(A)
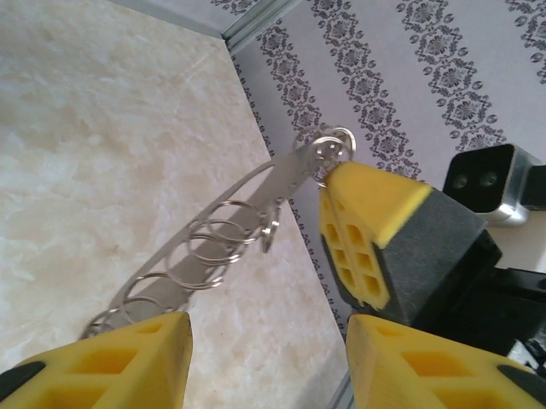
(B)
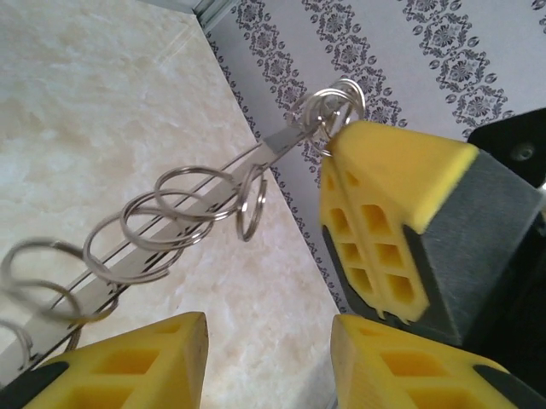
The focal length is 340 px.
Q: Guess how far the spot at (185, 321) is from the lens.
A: Depth: 0.084 meters.
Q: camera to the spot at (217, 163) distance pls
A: Roughly 0.532 meters from the viewpoint.
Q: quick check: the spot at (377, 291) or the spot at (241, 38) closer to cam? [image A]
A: The spot at (377, 291) is nearer.
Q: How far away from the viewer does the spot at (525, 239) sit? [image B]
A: I'd say 0.107 meters.
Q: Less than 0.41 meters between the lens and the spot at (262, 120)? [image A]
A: No
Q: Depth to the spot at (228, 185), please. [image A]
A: Maybe 0.549 meters.
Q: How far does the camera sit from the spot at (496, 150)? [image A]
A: Roughly 0.184 meters from the viewpoint.
